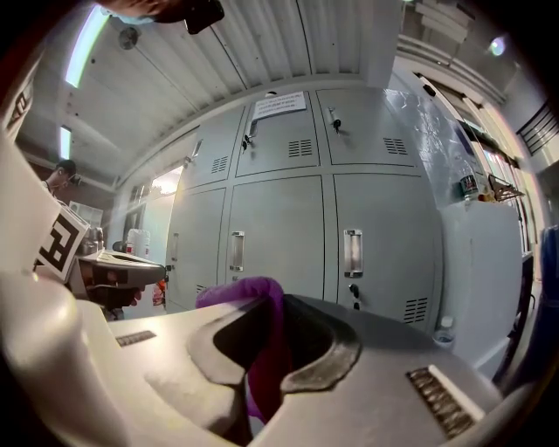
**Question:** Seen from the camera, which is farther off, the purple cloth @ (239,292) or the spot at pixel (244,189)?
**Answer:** the spot at pixel (244,189)

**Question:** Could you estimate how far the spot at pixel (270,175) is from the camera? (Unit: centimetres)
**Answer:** around 36.0cm

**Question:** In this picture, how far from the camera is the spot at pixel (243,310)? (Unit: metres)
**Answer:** around 0.077m

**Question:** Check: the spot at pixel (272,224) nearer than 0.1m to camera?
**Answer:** no

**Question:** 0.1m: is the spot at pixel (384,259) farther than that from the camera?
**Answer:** yes

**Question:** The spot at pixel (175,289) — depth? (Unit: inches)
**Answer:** around 15.2in

